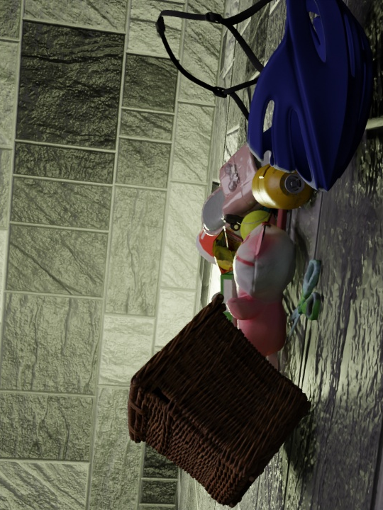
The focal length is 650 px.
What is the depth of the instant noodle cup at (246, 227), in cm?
134.9
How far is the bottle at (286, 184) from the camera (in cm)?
92.2
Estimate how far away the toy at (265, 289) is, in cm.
94.6
